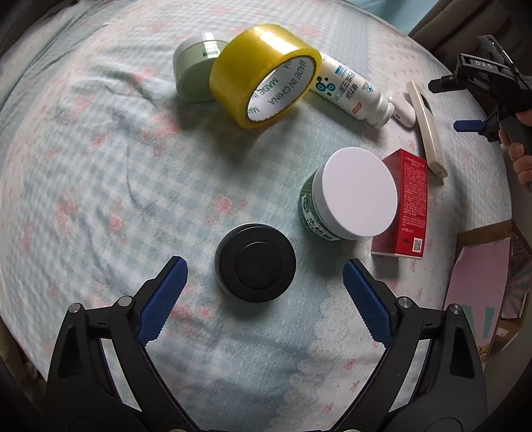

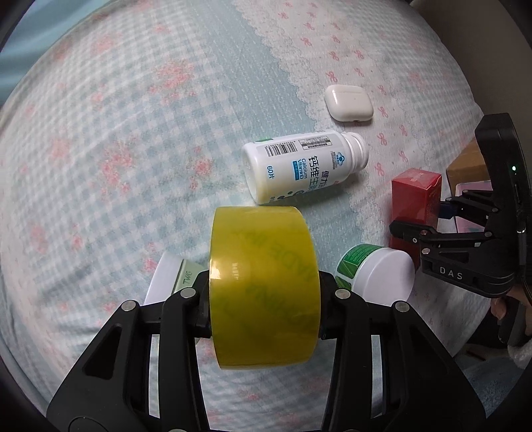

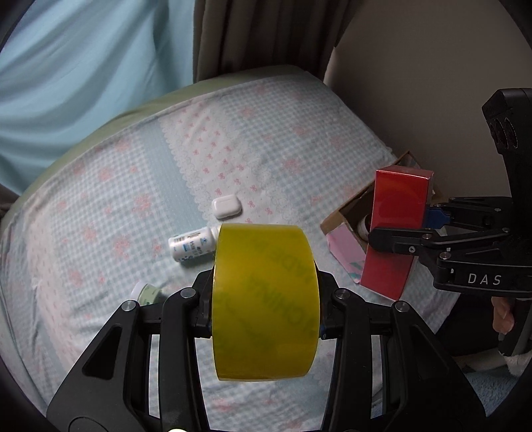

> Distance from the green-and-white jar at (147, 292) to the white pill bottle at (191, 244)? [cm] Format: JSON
{"estimate_cm": 12.4}
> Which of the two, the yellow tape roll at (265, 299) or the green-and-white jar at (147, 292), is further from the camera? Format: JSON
{"estimate": "green-and-white jar"}
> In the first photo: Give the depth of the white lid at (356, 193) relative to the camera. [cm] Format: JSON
{"estimate_cm": 13.3}
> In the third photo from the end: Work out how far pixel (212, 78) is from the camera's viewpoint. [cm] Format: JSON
{"estimate_cm": 13.7}
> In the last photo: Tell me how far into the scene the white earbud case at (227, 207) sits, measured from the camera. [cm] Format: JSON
{"estimate_cm": 41.2}
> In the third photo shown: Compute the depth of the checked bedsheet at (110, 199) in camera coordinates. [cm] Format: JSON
{"estimate_cm": 38.7}
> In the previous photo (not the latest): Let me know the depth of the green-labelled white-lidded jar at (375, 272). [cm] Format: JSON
{"estimate_cm": 14.5}
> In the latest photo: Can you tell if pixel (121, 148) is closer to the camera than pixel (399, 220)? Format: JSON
{"estimate": false}
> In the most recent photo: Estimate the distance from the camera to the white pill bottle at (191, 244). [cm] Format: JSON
{"estimate_cm": 34.5}
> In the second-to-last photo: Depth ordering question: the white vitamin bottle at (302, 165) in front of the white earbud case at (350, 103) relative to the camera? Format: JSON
{"estimate": true}
